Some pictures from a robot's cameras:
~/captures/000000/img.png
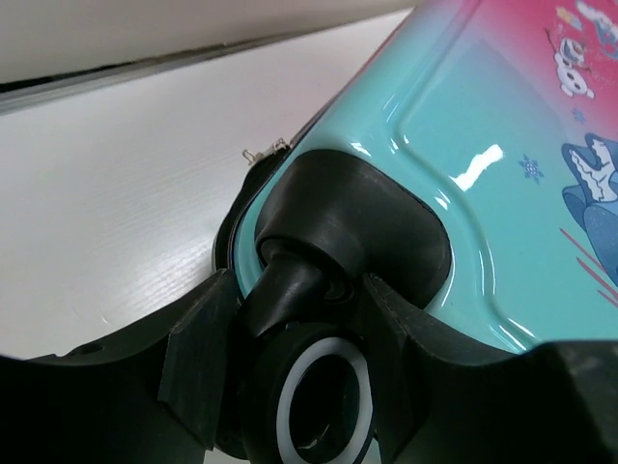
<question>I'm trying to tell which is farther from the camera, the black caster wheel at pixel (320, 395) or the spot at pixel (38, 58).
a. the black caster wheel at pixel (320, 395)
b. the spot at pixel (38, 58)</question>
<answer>b</answer>
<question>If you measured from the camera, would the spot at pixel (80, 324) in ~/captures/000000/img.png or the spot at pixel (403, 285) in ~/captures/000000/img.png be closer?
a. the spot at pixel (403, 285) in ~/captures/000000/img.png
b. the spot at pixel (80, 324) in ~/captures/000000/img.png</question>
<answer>a</answer>
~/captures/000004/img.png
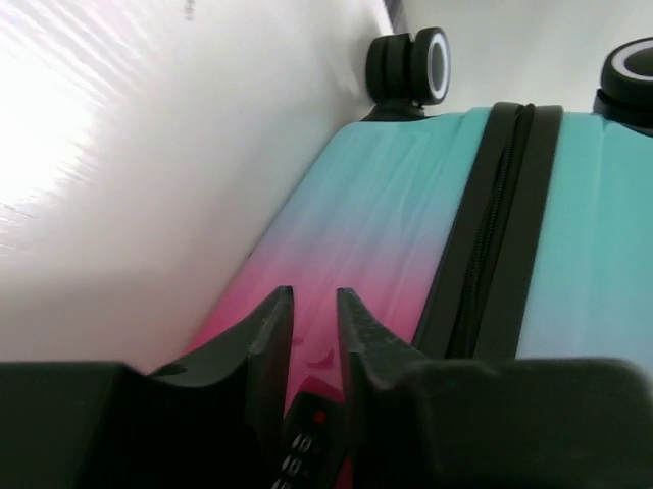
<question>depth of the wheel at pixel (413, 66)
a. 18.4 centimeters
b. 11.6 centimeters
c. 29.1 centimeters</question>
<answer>c</answer>
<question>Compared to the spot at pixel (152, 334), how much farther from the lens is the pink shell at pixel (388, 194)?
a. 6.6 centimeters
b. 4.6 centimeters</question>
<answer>b</answer>
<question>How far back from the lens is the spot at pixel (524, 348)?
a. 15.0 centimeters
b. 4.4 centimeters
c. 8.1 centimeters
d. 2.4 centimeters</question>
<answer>a</answer>
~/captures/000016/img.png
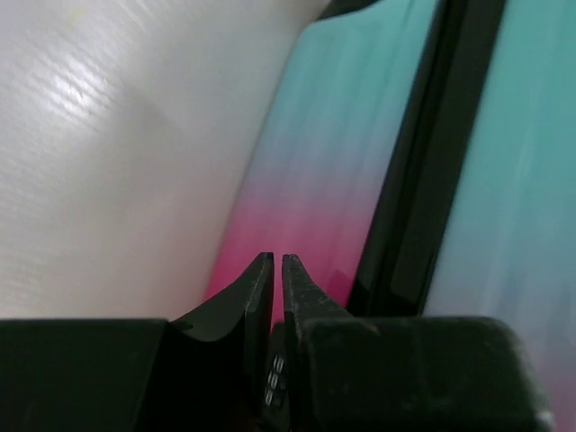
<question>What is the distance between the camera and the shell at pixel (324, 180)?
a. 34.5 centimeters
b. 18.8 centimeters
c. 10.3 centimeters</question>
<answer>b</answer>
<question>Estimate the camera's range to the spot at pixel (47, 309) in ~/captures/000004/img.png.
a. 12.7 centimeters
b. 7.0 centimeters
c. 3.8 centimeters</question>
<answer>a</answer>
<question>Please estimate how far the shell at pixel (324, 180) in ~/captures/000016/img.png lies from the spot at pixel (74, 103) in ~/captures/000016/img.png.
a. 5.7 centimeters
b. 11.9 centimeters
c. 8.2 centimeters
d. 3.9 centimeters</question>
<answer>b</answer>
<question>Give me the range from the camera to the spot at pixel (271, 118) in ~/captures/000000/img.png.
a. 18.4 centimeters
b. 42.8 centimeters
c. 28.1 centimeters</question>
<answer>b</answer>
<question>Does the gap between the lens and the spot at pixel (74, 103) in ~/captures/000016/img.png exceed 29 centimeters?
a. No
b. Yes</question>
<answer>a</answer>
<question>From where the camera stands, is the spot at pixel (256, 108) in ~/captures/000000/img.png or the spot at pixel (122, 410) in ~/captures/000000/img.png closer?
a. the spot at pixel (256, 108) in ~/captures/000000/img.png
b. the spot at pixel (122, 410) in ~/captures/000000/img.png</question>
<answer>b</answer>
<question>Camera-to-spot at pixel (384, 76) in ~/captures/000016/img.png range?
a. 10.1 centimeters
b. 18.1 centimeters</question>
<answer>b</answer>
